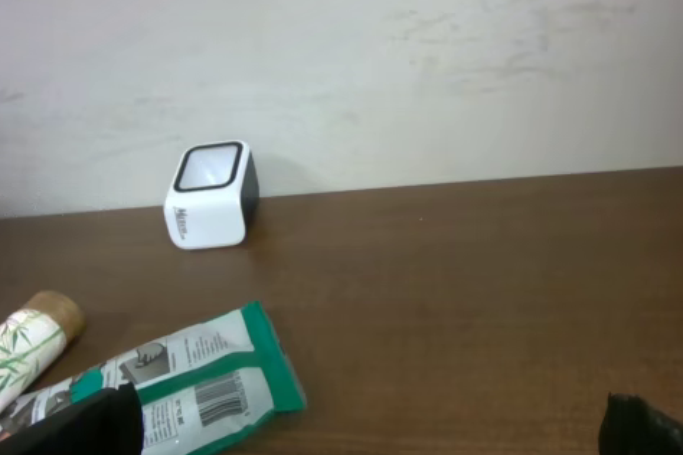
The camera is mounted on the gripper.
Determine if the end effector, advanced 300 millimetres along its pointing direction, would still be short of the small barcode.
No.
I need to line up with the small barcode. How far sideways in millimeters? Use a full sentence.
The off-center distance of the small barcode from the gripper centerline is 93 millimetres left.
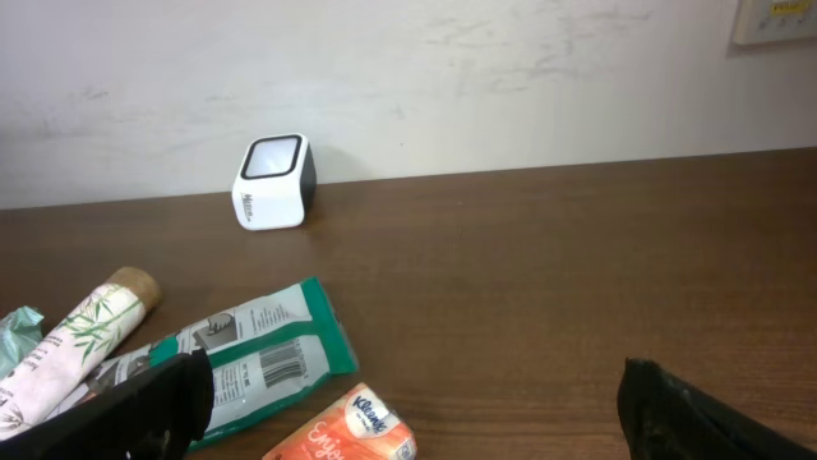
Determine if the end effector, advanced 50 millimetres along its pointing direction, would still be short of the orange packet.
Yes.
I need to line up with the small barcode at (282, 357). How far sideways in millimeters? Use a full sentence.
The off-center distance of the small barcode at (282, 357) from the gripper centerline is 95 millimetres left.
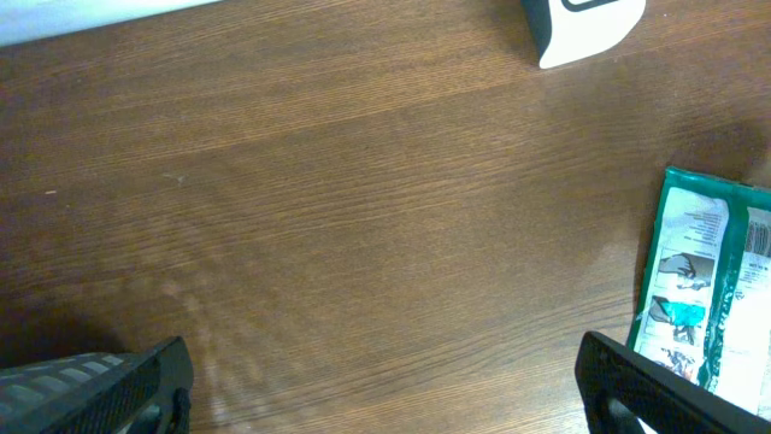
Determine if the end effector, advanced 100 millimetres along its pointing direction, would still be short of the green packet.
Yes.
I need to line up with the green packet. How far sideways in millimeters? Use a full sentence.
The off-center distance of the green packet from the gripper centerline is 311 millimetres right.
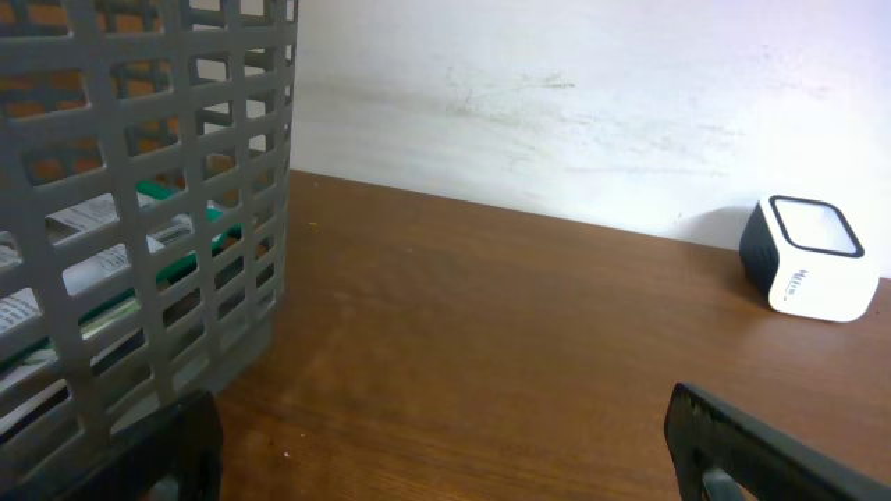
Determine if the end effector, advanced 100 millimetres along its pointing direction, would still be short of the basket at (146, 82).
Yes.
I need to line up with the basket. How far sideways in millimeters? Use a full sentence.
The off-center distance of the basket from the gripper centerline is 237 millimetres left.
